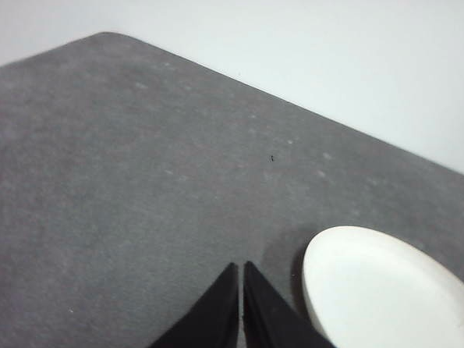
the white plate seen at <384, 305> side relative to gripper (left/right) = Right
